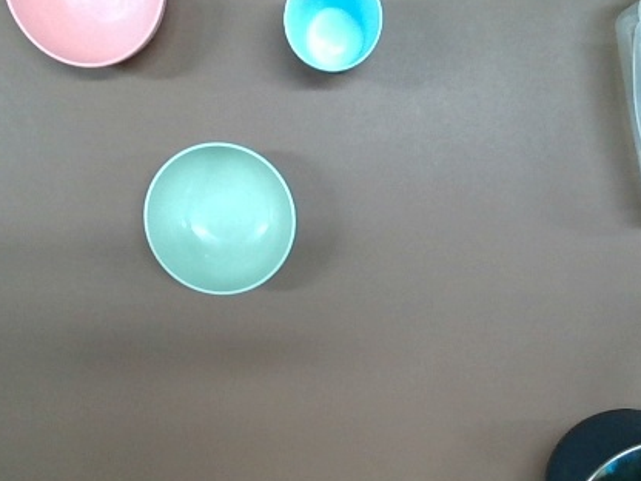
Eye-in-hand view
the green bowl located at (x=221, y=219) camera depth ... 56.9 cm
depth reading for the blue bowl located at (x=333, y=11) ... 52.9 cm
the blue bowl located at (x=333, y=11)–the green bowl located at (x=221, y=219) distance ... 21.3 cm
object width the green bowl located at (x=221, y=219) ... 13.5 cm
